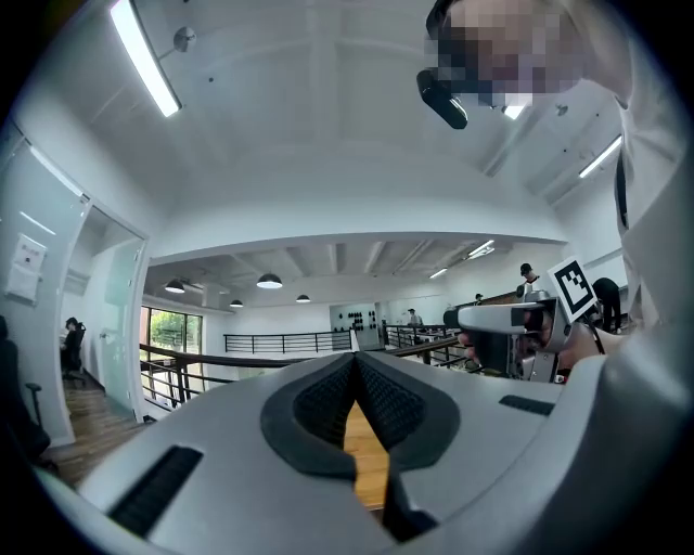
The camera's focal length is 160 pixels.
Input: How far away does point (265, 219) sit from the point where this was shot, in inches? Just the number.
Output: 65.1
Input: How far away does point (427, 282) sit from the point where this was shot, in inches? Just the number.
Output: 312.5
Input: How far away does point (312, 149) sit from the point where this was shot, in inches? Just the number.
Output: 78.9
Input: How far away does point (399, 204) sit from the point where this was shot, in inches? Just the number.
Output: 70.1
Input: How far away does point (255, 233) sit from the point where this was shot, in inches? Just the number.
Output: 62.9
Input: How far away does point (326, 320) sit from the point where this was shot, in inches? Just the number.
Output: 283.9
